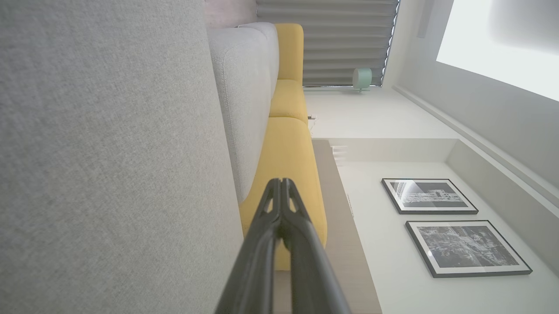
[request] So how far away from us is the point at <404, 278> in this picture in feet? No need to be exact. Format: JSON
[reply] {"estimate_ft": 4}
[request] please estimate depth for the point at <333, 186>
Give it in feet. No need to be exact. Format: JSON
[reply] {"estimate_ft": 5}
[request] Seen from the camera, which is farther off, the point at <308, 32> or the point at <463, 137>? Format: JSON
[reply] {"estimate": "point at <308, 32>"}
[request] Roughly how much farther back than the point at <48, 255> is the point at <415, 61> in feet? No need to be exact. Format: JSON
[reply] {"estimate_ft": 10}
